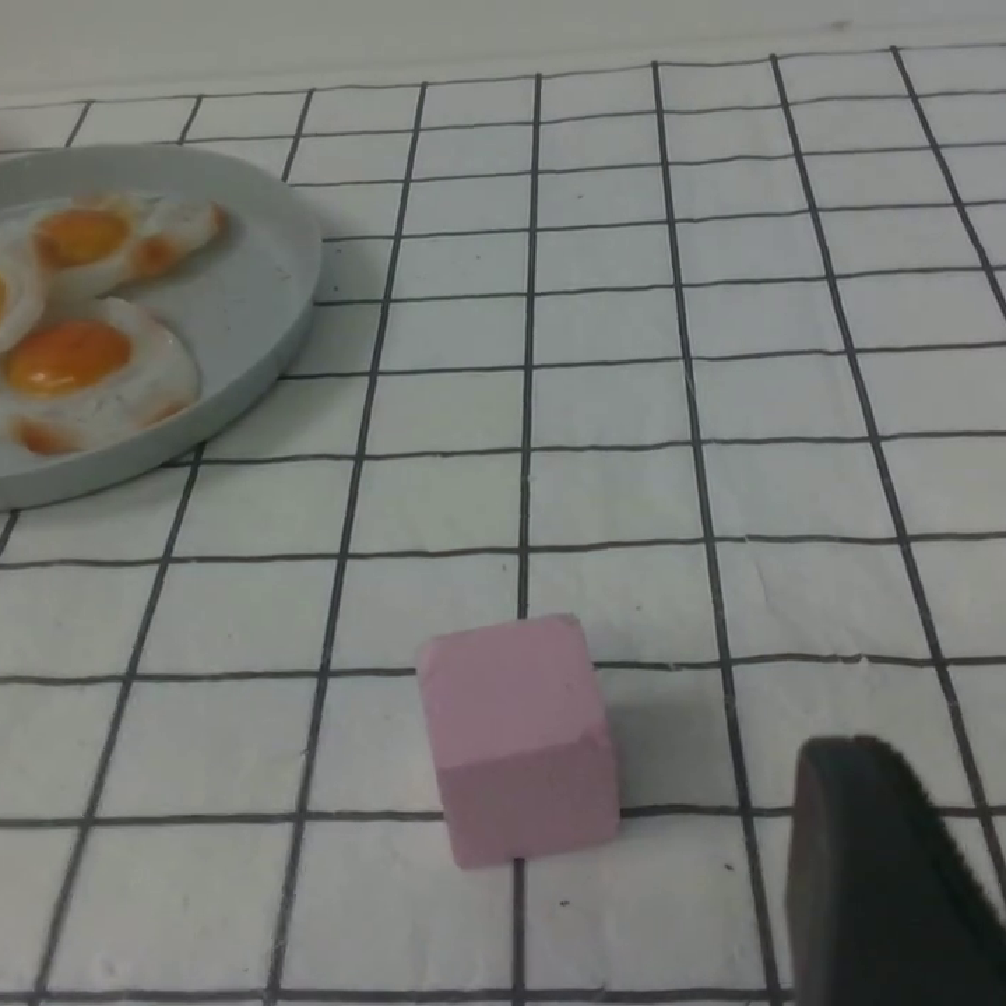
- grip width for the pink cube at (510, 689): 3.3 centimetres.
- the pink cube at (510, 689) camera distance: 24.7 centimetres.
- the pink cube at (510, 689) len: 4.7 centimetres.
